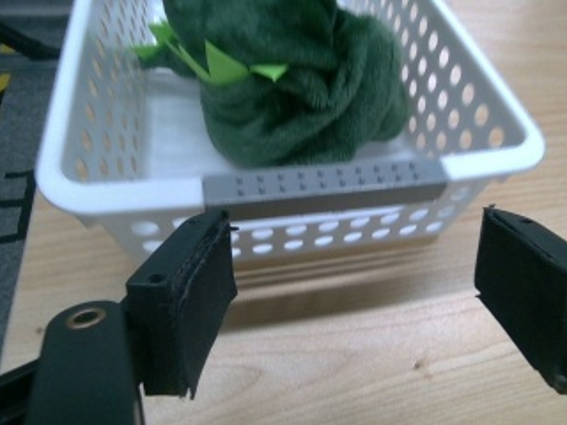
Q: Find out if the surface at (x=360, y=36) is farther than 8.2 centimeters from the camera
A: Yes
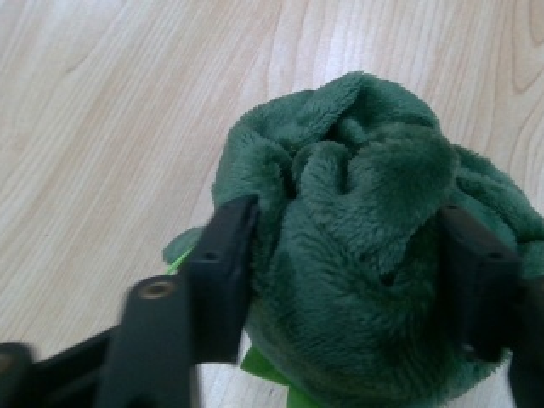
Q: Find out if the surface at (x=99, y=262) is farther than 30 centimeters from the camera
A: No
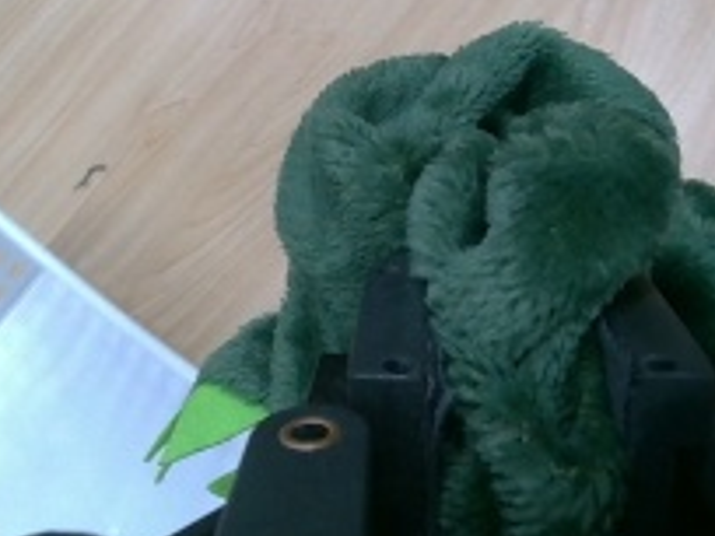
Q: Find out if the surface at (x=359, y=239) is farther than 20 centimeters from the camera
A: No
